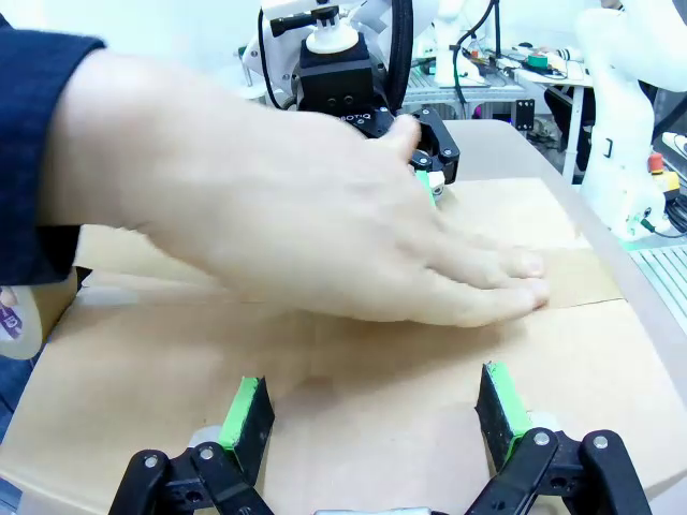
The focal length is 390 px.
Find the distance between the surface at 626,192 and the camera.
a) 0.55 m
b) 0.13 m
c) 0.27 m
d) 0.06 m
a) 0.55 m
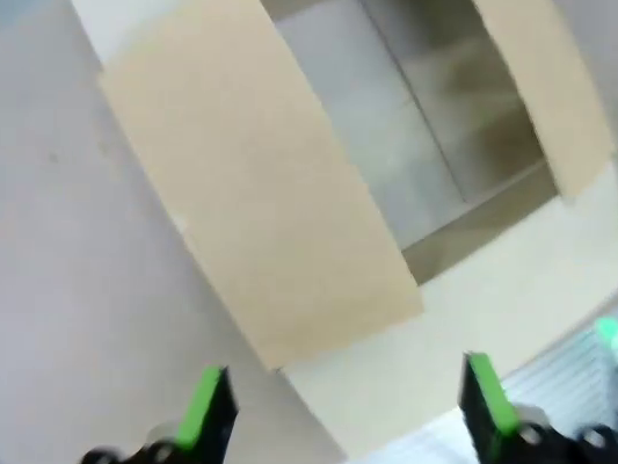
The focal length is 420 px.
Find the distance between the surface at 438,456 and the camera.
a) 0.39 m
b) 0.26 m
c) 0.60 m
d) 0.90 m
c) 0.60 m
